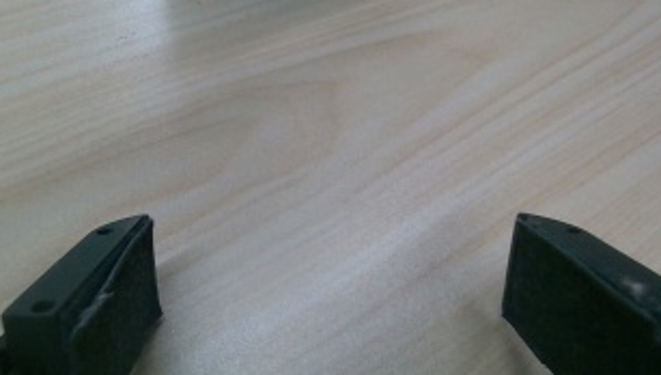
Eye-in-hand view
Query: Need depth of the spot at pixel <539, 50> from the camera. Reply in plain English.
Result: Seen from the camera, the spot at pixel <539, 50> lies at a depth of 16.6cm.
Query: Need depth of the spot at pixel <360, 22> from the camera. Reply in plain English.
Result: Seen from the camera, the spot at pixel <360, 22> lies at a depth of 16.2cm.
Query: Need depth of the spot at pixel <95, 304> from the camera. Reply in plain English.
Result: Seen from the camera, the spot at pixel <95, 304> lies at a depth of 6.4cm.
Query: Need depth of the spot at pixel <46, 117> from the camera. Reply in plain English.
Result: Seen from the camera, the spot at pixel <46, 117> lies at a depth of 12.3cm.
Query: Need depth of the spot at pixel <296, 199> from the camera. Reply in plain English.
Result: Seen from the camera, the spot at pixel <296, 199> lies at a depth of 12.0cm.
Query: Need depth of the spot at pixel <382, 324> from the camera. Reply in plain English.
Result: Seen from the camera, the spot at pixel <382, 324> lies at a depth of 10.6cm.
